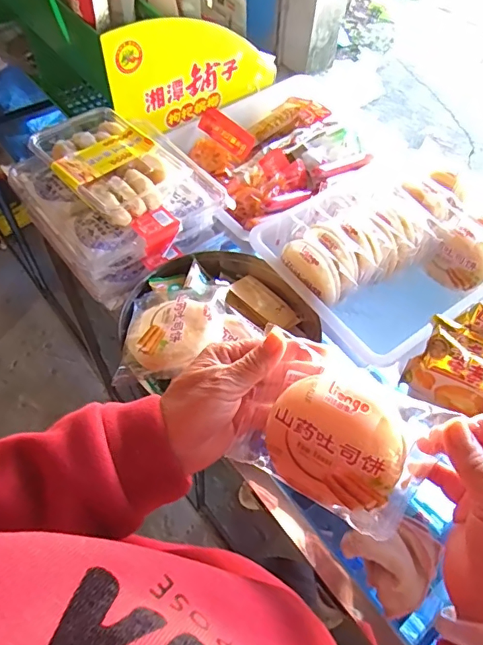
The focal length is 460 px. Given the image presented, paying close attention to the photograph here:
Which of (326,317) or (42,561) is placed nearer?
(42,561)

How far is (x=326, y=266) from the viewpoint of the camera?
0.549 m

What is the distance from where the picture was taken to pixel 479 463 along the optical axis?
26.5 centimetres

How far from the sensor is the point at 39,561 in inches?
7.41

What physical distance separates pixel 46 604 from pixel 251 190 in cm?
56.4

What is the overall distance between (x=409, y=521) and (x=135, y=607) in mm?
359

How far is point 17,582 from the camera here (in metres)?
0.178

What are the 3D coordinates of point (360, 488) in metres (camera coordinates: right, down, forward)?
(0.079, 0.109, 0.305)

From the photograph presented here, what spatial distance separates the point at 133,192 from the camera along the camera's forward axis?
52.4cm

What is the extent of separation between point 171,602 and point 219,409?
11.4 centimetres

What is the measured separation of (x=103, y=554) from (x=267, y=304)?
40.6cm

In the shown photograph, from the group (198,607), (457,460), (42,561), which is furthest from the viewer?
(457,460)

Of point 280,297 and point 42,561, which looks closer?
point 42,561

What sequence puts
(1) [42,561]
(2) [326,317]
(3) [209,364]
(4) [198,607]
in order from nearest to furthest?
1. (1) [42,561]
2. (4) [198,607]
3. (3) [209,364]
4. (2) [326,317]

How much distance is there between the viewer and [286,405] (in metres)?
0.315

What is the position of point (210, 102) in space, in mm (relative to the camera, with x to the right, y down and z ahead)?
(-51, -358, 755)

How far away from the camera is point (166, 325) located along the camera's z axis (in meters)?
0.488

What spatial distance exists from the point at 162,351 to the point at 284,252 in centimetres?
21.5

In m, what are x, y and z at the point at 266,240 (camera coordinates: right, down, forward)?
(0.033, -0.109, 0.611)

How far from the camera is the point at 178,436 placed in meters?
0.298

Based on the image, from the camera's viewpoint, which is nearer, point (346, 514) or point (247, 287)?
point (346, 514)

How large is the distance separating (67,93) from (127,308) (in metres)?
0.569

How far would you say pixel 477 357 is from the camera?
46.6 centimetres
